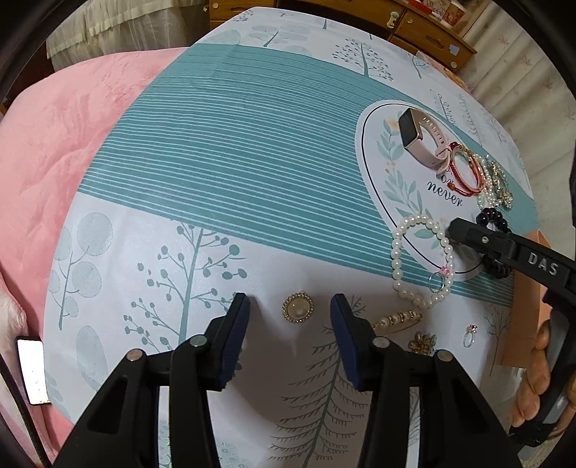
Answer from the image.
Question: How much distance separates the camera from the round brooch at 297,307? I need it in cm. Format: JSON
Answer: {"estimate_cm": 13.0}

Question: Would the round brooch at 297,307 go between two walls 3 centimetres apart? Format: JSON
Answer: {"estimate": true}

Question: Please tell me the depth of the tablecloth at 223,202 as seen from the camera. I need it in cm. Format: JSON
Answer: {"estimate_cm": 13.7}

